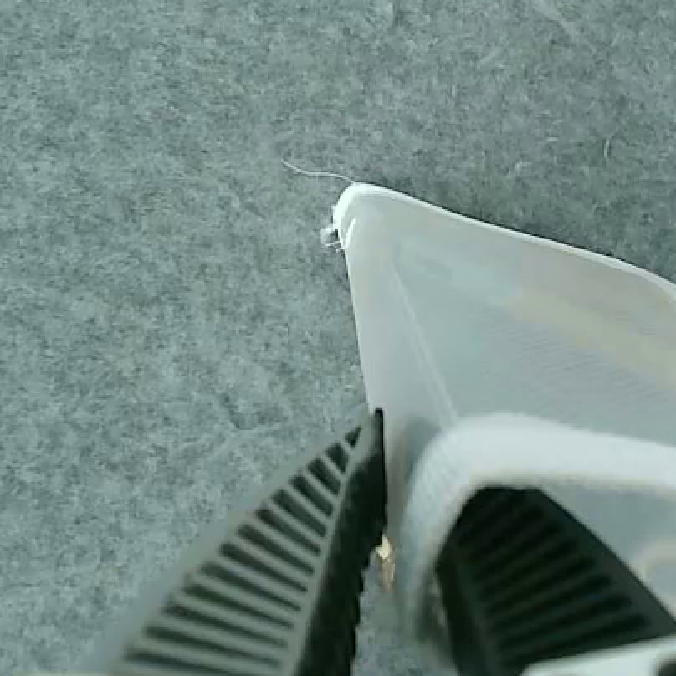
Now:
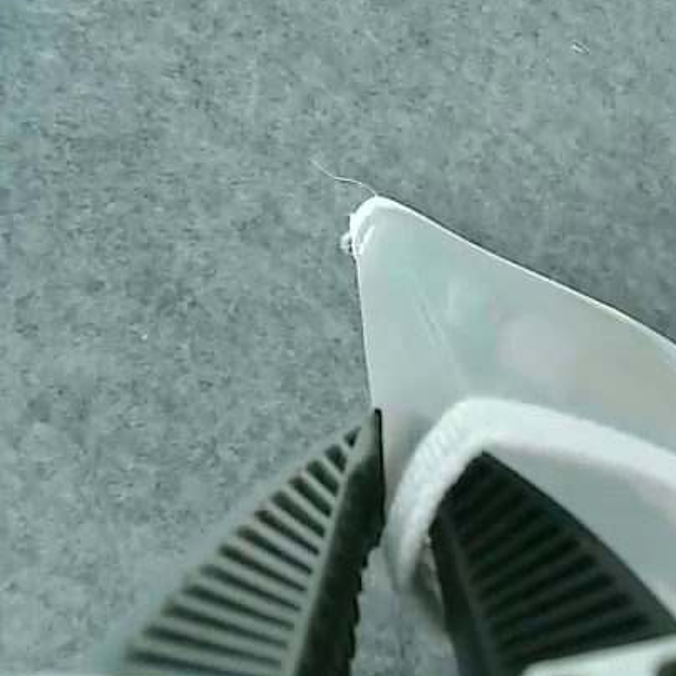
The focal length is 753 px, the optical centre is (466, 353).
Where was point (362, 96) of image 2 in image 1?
[12, 63]
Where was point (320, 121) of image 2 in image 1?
out of view
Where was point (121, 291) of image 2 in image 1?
out of view
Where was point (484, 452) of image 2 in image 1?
moved
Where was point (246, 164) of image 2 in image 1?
out of view
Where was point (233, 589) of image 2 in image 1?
on the gripper
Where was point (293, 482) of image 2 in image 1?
on the gripper
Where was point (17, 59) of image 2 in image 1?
out of view
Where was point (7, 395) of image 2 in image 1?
out of view
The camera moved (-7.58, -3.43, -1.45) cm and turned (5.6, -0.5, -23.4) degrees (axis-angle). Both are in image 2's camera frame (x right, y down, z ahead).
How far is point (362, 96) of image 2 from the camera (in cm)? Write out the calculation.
Same point in image 1: (12, 63)
Lens distortion: small
With the camera's turn undone = (12, 63) rotated by (-5.6, 0.5, 23.4) degrees = (170, -2)
Parallax in x = 170 − 362 = -192 px
Pixels from centre = 170 − 466 = -296 px
Depth = (focal length × move right − pixels from centre × move ahead) ÷ parallax = (753 × (-7.58) − (-296) × (-1.45)) ÷ (-192) = (-5707.74 − 429.2) ÷ (-192) = -6136.94 ÷ (-192) = 32.0 cm
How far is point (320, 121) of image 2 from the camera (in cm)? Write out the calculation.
Same point in image 1: out of view, so can't triangulate
Depth ≈ 31.5 cm
